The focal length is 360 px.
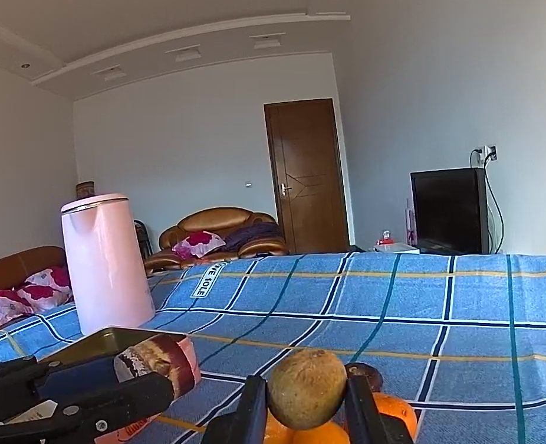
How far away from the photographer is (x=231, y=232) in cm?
396.3

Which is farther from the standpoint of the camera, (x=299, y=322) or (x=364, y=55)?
(x=364, y=55)

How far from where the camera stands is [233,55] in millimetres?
4281

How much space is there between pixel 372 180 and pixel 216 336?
3.459 meters

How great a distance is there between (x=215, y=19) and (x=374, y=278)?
3.849 m

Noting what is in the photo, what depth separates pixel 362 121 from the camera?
373.3cm

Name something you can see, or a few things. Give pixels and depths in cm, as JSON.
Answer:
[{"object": "brown leather sofa", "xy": [221, 228], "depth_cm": 404.5}, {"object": "black television", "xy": [450, 209], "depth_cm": 174.5}, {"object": "dark brown panelled door", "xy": [306, 176], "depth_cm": 466.4}, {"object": "brown fruit", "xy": [306, 395], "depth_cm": 10.1}]

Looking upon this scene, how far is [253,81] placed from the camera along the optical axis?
4.493 m

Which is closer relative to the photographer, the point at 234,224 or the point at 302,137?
the point at 234,224

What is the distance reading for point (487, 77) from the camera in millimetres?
1468

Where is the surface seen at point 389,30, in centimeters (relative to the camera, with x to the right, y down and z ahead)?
(88.4, -160.6, 255.8)

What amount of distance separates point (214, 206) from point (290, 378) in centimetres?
448.8

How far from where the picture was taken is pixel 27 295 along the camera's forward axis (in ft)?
7.348

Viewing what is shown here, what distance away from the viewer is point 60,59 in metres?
3.378

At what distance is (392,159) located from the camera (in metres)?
2.999

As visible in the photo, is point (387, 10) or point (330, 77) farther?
point (330, 77)

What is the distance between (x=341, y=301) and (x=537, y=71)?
4.550ft

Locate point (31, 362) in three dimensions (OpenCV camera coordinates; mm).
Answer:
(-136, 68, 157)
